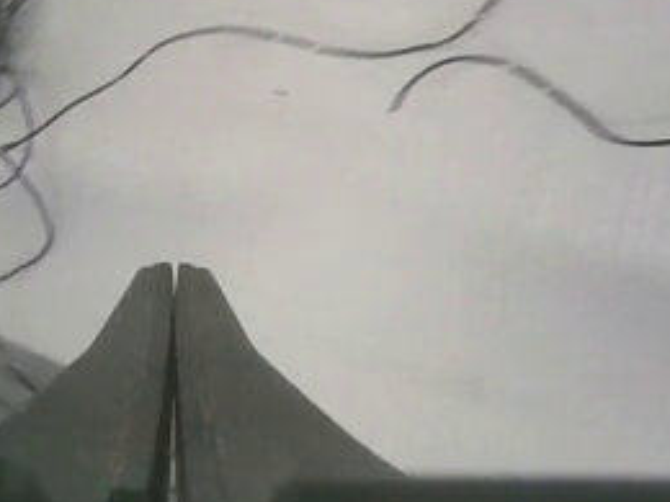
Depth to the spot at pixel x=277, y=145, please. 36.1 centimetres
For this image, determine the depth of the spot at pixel x=50, y=142. 42.9 centimetres
what is distance of the spot at pixel x=640, y=21 to the camera 29.3 centimetres
